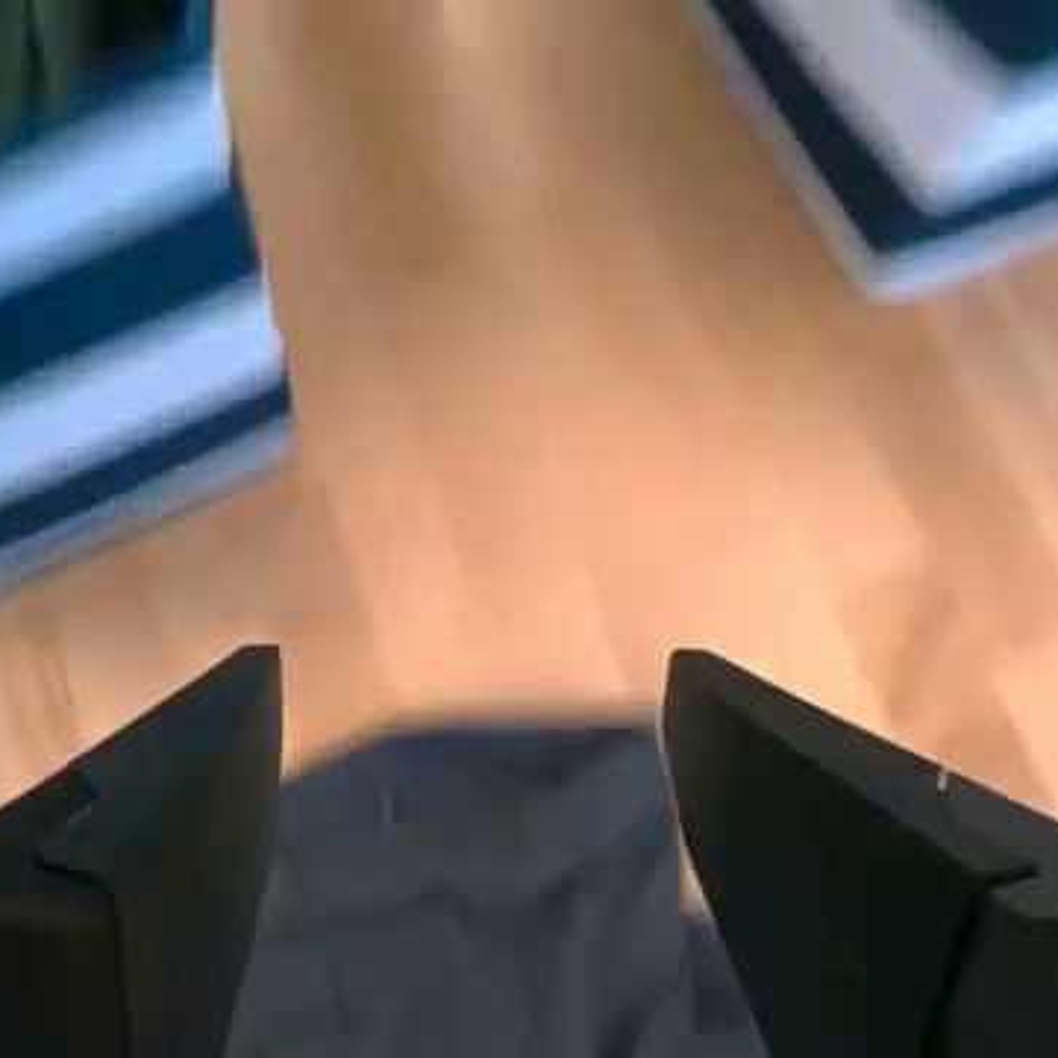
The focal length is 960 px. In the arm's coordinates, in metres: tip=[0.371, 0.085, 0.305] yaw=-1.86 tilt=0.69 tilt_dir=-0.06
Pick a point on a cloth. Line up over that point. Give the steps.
Cloth: pixel (456, 853)
Going straight down, the gripper lands at: (556, 798)
Error right in the picture ≈ -0.042 m
Error up in the picture ≈ -0.022 m
Picture right, in the arm's axes = (cos(yaw), sin(yaw)) = (cos(-1.86), sin(-1.86)) = (-0.285, -0.958)
Picture up, in the arm's axes = (-sin(yaw), cos(yaw)) = (0.958, -0.285)
Move = error right × picture right + error up × picture up = -0.042 × (-0.285, -0.958) + (-0.022) × (0.958, -0.285) = (-0.009, 0.047) m
Target = tip + move = (0.371, 0.085) + (-0.009, 0.047) = (0.362, 0.132) m
Distance to move = √((-0.009)² + 0.047²) = 0.048 m
Lined up before moving (within 0.02 m)? 0.048 ≥ 0.02, so no
